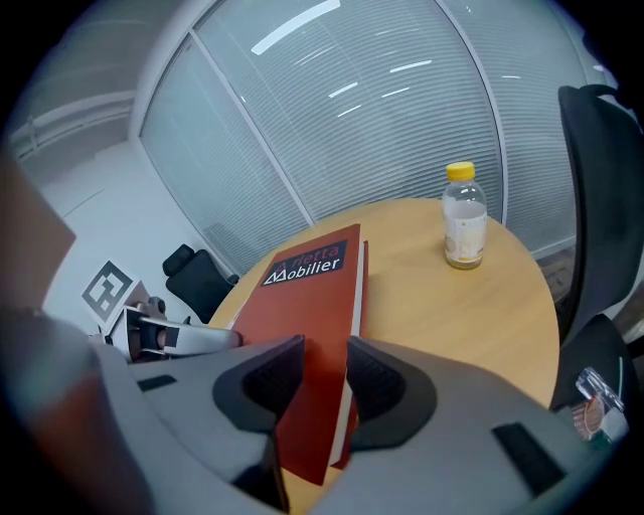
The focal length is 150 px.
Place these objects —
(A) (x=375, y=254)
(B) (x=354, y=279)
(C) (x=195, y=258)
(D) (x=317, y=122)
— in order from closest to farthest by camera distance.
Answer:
(B) (x=354, y=279)
(A) (x=375, y=254)
(D) (x=317, y=122)
(C) (x=195, y=258)

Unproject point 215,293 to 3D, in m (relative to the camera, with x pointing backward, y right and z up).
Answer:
(-1.250, -1.039, -0.336)

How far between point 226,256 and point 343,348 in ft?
5.008

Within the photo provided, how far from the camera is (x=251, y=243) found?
112.3 centimetres

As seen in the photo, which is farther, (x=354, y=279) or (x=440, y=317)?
(x=440, y=317)

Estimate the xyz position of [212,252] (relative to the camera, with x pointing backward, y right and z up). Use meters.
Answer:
(-1.288, -1.093, 0.051)

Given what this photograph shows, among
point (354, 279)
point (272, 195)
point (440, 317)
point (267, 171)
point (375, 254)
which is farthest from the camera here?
point (272, 195)

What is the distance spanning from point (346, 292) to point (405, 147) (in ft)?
2.432

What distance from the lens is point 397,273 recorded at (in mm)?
282

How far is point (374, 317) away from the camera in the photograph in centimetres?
23.2

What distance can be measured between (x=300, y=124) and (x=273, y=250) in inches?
26.53

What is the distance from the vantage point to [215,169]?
786 millimetres

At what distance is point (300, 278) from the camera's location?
164 mm

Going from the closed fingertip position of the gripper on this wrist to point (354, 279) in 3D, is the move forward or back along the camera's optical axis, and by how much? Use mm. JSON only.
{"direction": "forward", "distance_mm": 28}

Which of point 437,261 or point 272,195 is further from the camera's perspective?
point 272,195

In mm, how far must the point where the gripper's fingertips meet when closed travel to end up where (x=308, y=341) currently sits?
19

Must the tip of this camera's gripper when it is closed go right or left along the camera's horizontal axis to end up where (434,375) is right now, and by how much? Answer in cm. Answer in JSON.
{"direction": "right", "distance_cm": 5.2}

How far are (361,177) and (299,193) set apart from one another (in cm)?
34.7

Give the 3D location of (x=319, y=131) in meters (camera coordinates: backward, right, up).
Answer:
(-0.583, -0.022, 0.593)

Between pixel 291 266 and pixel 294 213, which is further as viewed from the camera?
pixel 294 213

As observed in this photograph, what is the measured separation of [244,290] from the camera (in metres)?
0.579

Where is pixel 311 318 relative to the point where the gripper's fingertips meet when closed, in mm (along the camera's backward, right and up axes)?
(-20, -4, 0)

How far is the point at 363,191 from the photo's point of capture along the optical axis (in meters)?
0.714

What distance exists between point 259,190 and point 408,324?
97.2 centimetres

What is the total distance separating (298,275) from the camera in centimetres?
17.1

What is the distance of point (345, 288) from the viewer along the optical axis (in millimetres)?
132

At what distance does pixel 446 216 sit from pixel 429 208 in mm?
269
